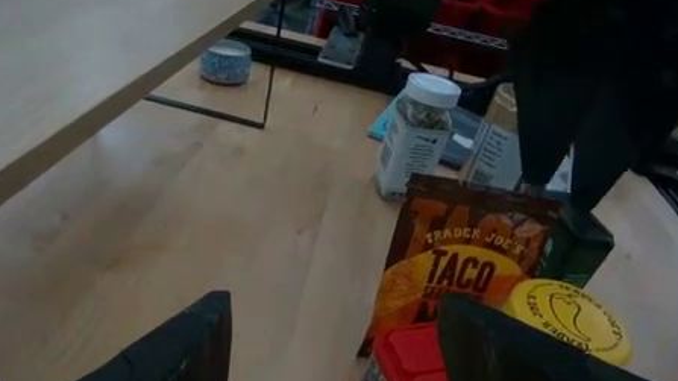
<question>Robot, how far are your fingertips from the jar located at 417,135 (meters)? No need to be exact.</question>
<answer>0.33</answer>
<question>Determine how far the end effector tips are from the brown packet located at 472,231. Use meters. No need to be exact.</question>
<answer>0.17</answer>
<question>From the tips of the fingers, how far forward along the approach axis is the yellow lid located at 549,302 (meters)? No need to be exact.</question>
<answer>0.08</answer>
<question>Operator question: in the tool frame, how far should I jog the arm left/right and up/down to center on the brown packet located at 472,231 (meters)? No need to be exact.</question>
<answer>0.08 to the right; 0.03 down</answer>
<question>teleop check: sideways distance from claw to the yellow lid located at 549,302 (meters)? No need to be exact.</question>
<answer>0.10 to the right</answer>
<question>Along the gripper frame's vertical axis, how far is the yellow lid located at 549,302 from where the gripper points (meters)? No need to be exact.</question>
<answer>0.04 down</answer>
